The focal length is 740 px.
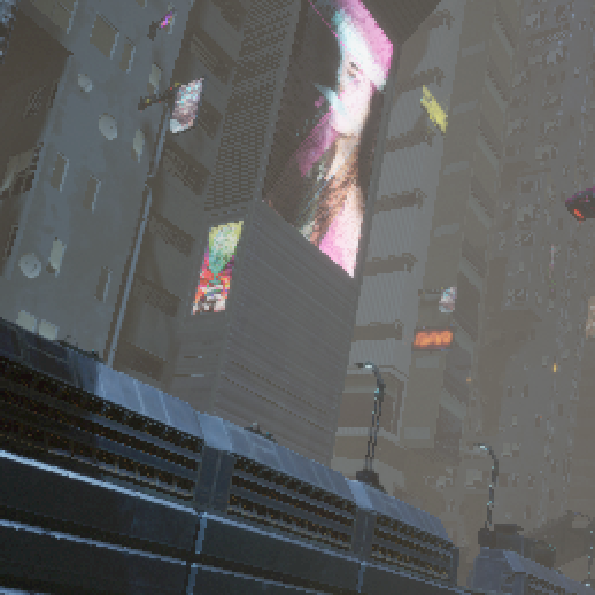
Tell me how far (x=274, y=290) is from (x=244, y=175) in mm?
5325

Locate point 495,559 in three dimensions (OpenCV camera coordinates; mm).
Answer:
(7687, 10303, 28165)

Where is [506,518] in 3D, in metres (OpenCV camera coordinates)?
(19.80, 21.27, 69.50)

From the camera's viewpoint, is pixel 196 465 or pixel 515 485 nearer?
pixel 196 465

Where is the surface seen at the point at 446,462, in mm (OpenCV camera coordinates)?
(12522, 14257, 62042)

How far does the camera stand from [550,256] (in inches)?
3055

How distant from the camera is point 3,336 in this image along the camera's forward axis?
11.2 m

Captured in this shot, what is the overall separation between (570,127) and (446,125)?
2065 cm

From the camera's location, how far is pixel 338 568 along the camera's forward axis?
54.6ft

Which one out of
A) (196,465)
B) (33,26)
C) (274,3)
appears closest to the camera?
(196,465)

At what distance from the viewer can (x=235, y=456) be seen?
588 inches

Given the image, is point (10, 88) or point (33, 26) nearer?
point (33, 26)

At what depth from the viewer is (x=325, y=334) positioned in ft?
122

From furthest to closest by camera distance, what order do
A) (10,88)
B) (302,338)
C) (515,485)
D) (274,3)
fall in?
(515,485) → (274,3) → (302,338) → (10,88)

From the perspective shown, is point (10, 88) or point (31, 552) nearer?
point (31, 552)

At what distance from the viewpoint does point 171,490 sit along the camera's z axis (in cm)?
1318

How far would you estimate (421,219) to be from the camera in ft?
216

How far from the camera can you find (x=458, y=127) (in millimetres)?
70339

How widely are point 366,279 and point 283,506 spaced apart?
163 ft

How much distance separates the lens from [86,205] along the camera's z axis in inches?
1098

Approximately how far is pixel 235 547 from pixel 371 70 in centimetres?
3746

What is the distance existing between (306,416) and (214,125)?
14.8 m

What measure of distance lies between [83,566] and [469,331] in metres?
57.4
